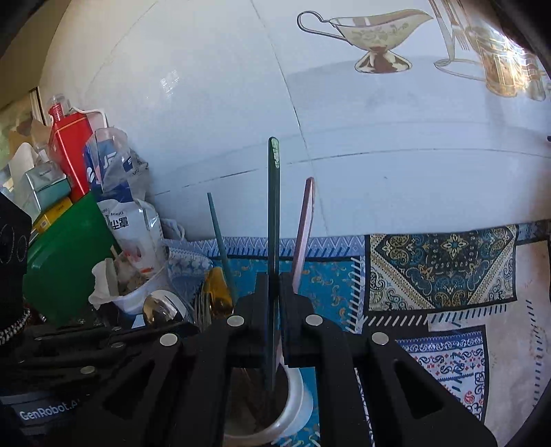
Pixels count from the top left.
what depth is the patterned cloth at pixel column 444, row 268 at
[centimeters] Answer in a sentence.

Relative to the camera, the patterned cloth at pixel column 444, row 268 sits at a depth of 19.8 cm.

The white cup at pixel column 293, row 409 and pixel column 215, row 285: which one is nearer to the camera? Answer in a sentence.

The nearer to the camera, of the white cup at pixel column 293, row 409 and pixel column 215, row 285, is the white cup at pixel column 293, row 409.

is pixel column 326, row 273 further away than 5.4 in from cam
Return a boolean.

True

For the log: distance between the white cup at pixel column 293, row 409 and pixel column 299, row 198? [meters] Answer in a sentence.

As the crow flies, the white cup at pixel column 293, row 409 to pixel column 299, row 198 is 0.220 m.

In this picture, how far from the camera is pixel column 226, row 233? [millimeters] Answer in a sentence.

Relative to the camera, pixel column 226, row 233 sits at a depth of 346 mm.

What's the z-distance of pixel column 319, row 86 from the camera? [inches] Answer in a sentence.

The depth of pixel column 319, row 86 is 6.5 in.

